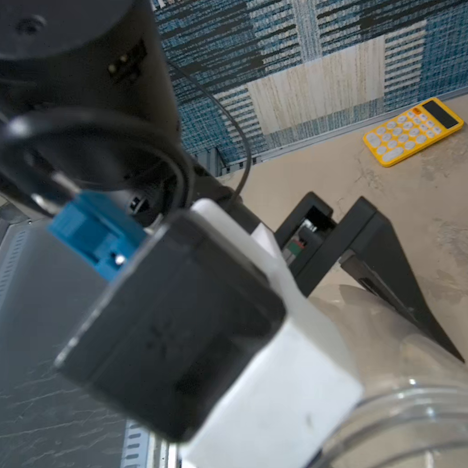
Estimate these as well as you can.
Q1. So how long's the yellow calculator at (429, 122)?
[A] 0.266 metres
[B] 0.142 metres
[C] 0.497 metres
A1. B

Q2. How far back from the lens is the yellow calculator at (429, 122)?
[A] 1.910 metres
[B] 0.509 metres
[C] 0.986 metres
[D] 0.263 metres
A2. B

